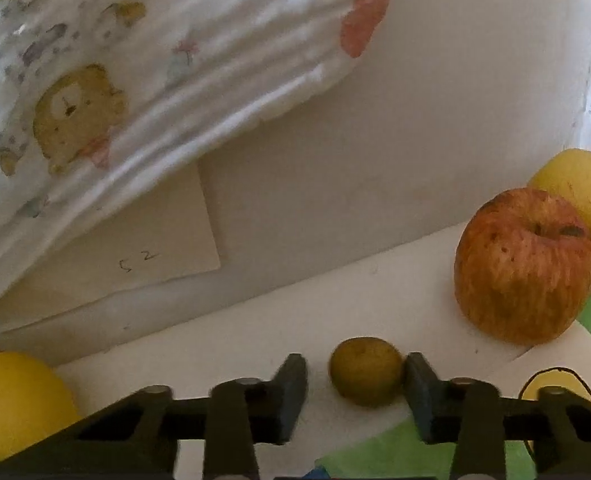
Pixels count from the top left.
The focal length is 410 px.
Would you say the spot at <69, 449> or the spot at <129, 95> is farther from the camera?
Options: the spot at <129, 95> | the spot at <69, 449>

the spot at <129, 95>

what depth is the spot at <124, 370> at
Options: 17.7 cm | 11.3 cm | 7.2 cm | 27.8 cm

17.7 cm

What's the distance to the spot at <438, 132> from the camera position?
Options: 28.2 cm | 18.1 cm

18.1 cm

Measure how far the spot at <338, 277> and the spot at <129, 95> are from each other.
Options: 2.8 cm | 6.0 cm | 12.9 cm

12.9 cm

I want to know how far the spot at <414, 99> is from the camera.
Options: 16.7 cm | 24.1 cm | 34.7 cm

16.7 cm

What distance is the spot at <76, 234> from the camera at?
Options: 26.4 cm | 6.1 cm | 2.9 cm | 12.7 cm

12.7 cm

